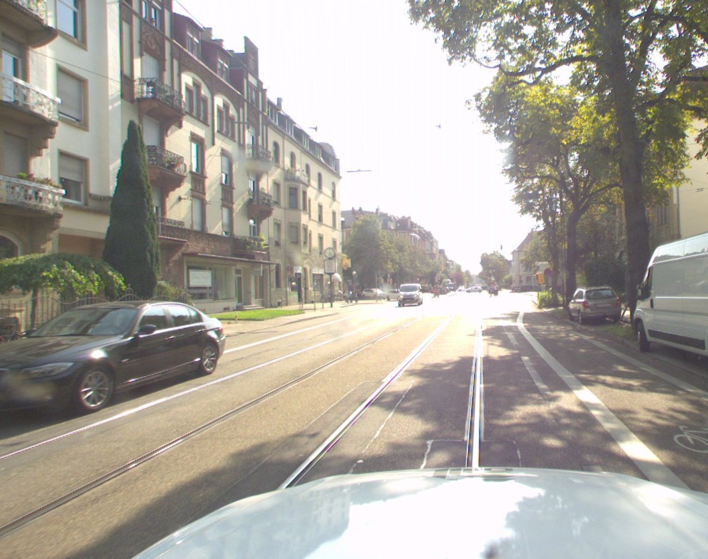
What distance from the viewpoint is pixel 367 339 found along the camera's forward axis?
596 inches

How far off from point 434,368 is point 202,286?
2630 centimetres

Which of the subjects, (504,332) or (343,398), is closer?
(343,398)

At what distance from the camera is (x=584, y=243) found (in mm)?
35712

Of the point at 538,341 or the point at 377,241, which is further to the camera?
the point at 377,241

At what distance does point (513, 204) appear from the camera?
105 feet

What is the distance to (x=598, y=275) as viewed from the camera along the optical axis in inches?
1311

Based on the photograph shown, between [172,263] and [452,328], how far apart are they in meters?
18.5

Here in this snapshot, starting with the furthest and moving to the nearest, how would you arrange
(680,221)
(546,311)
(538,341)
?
(680,221) > (546,311) > (538,341)

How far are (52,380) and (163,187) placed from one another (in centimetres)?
2421

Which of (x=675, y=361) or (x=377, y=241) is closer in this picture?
(x=675, y=361)

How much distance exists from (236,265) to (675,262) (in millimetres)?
31949

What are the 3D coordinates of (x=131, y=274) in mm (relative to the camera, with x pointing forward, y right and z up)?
(18675, -7163, 168)

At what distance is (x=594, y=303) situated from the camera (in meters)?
17.7

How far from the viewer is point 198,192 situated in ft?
109

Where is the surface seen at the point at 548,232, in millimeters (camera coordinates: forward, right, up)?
(32790, 13894, 3351)

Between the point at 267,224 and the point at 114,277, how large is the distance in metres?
25.0

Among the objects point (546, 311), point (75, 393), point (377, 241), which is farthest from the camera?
point (377, 241)

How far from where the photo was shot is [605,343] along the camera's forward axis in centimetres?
1213

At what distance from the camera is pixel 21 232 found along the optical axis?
2133 centimetres

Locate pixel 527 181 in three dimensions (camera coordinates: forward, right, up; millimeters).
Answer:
(27232, 10214, 5714)

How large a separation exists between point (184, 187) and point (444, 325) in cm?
1927

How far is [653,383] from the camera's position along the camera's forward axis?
6803 mm
